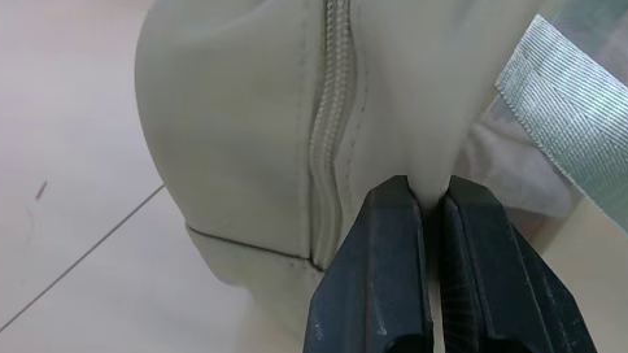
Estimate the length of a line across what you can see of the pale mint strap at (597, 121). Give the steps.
True size ~ 2.0 cm
Edge pixels: (557, 166), (627, 89)
Size in pixels = sqrt((627 - 557)**2 + (166 - 89)**2) = 104 px
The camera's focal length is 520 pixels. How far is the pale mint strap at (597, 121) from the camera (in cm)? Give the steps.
Depth = focal length * true size / size in pixels = 520 * 2.0 / 104 = 10.0 cm
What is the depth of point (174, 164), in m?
0.127
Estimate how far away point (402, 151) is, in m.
0.095
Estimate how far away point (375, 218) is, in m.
0.077
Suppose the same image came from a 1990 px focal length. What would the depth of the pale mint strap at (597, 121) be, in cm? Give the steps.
Depth = focal length * true size / size in pixels = 1990 * 2.0 / 104 = 38.3 cm
